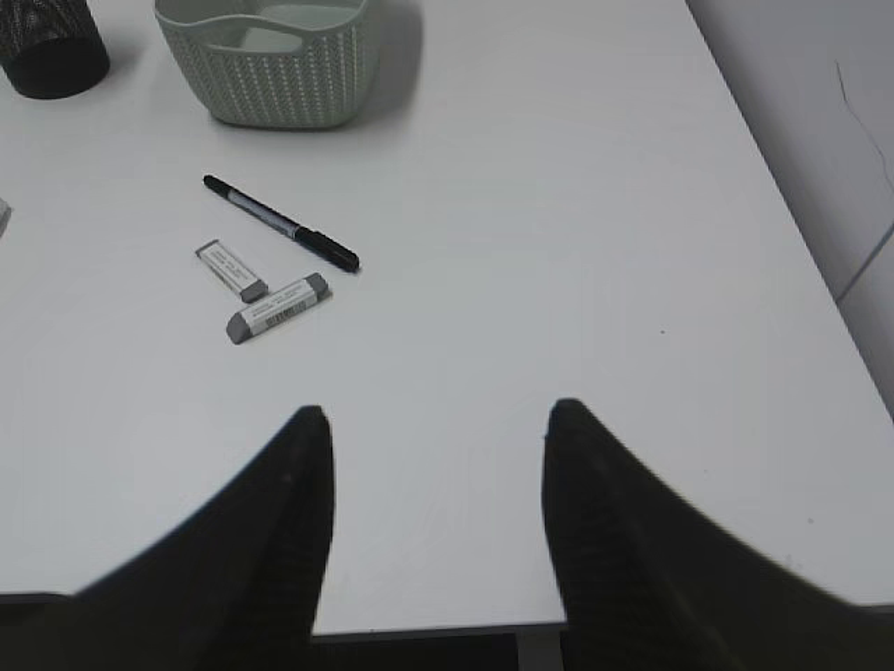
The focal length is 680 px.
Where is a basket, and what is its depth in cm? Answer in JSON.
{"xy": [268, 63], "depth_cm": 46.9}
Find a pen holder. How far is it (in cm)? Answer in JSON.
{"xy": [53, 56], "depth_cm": 52.9}
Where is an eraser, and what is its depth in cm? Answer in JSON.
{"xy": [231, 271], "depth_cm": 42.9}
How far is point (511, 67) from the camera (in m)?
0.578
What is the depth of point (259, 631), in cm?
7.6
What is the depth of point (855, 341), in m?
0.441
